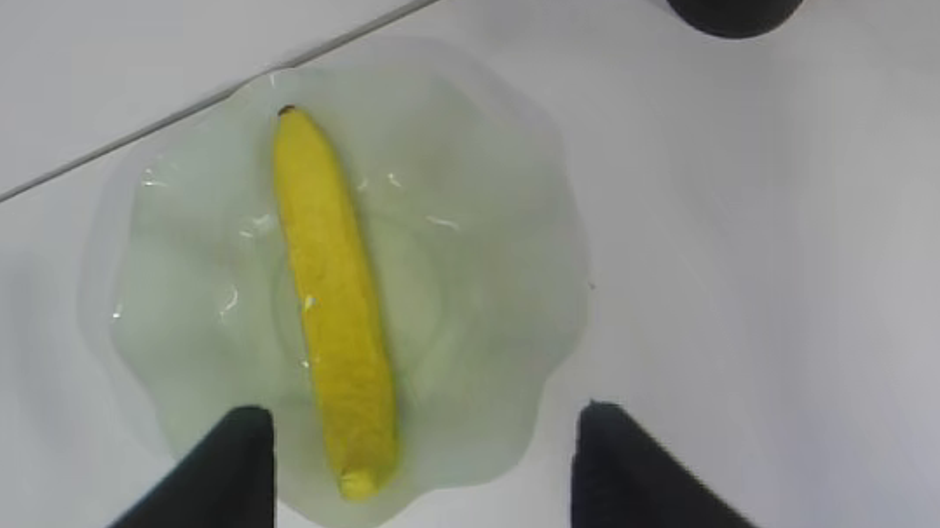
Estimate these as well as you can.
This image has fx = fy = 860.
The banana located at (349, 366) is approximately 1.4 inches in width.
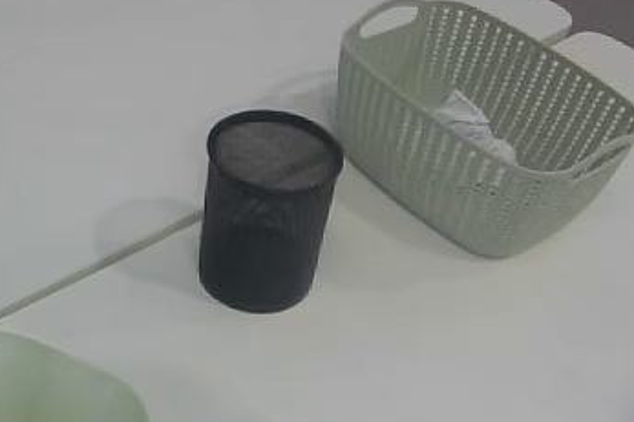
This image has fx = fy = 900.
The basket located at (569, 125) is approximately 8.4 inches in width.
